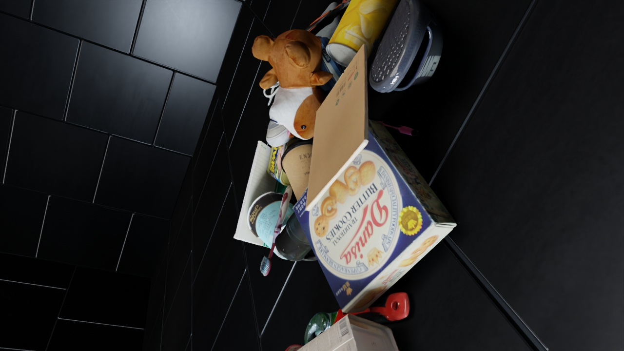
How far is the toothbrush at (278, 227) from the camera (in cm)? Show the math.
Edge pixels: (288, 185), (262, 275)
Physical span parallel to the image plane ≈ 16.7 cm
Span in pixels = √((288 - 262)² + (275 - 185)²) = 94 px
Focal length ≈ 450 px
Depth = focal length × physical span / span in pixels = 450 × 16.7 / 94 = 79.9 cm
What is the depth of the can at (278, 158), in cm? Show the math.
Edge pixels: (293, 137), (285, 186)
Physical span parallel to the image plane ≈ 10.2 cm
Span in pixels = √((293 - 285)² + (186 - 137)²) = 50 px
Depth = focal length × physical span / span in pixels = 450 × 10.2 / 50 = 91.8 cm
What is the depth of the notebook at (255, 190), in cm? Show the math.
Edge pixels: (270, 147), (246, 242)
Physical span parallel to the image plane ≈ 21.5 cm
Span in pixels = √((270 - 246)² + (242 - 147)²) = 98 px
Depth = focal length × physical span / span in pixels = 450 × 21.5 / 98 = 98.7 cm
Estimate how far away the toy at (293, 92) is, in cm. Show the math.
Edge pixels: (285, 31), (310, 139)
Physical span parallel to the image plane ≈ 18.9 cm
Span in pixels = √((310 - 285)² + (139 - 31)²) = 111 px
Depth = focal length × physical span / span in pixels = 450 × 18.9 / 111 = 76.6 cm
